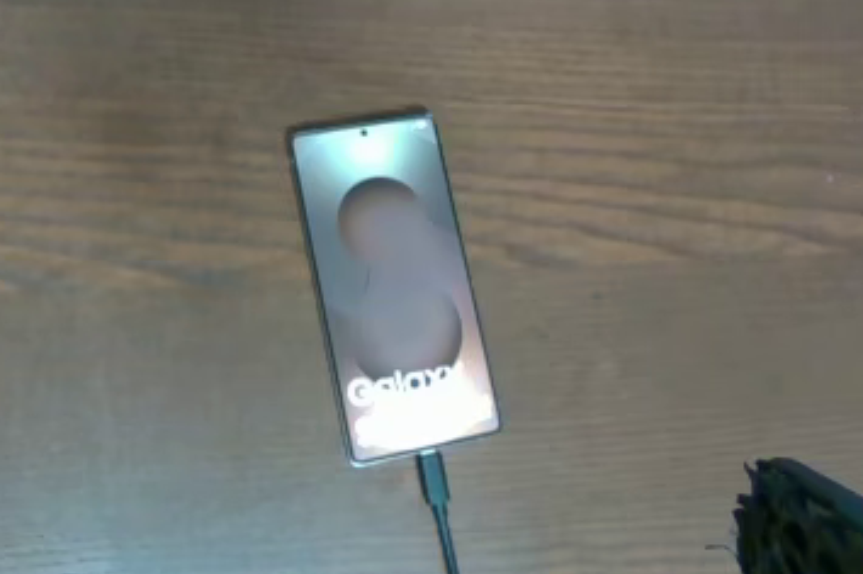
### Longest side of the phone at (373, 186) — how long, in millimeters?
162 millimeters

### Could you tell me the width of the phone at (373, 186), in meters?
0.076 meters

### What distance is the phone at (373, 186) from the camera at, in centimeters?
39.0 centimeters

